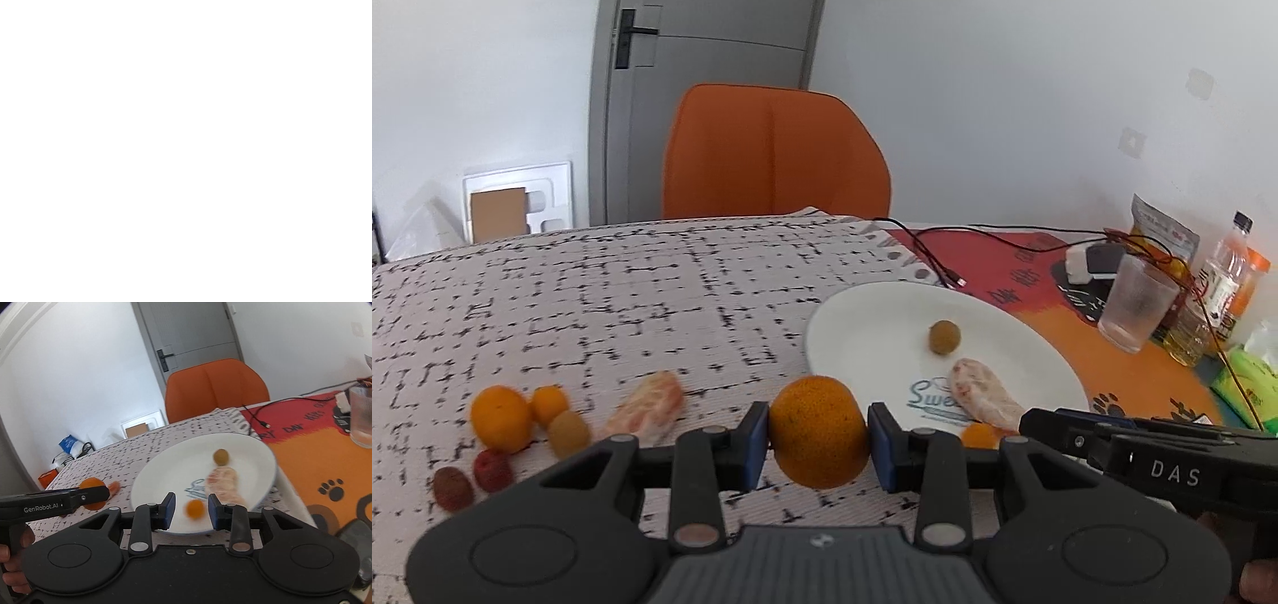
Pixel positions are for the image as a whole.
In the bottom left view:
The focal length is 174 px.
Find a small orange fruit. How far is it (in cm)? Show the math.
Location: (195, 509)
Opposite edges: (195, 499), (195, 520)
Apparent size = 520 - 499 = 21 px
Actual size ≈ 2.5 cm
Distance = focal length · actual size / apparent size = 174 · 2.5 / 21 = 20.7 cm
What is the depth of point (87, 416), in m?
1.70
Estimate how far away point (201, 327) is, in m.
1.32
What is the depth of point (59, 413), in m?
1.63
